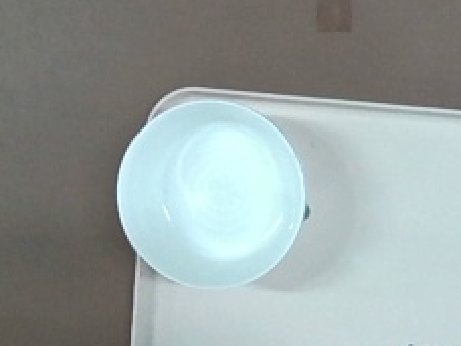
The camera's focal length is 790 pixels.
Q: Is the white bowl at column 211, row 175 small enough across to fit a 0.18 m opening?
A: Yes.
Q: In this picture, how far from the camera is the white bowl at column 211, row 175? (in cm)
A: 53.2
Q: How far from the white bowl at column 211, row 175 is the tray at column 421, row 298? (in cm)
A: 16.9
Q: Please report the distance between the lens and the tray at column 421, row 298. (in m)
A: 0.549
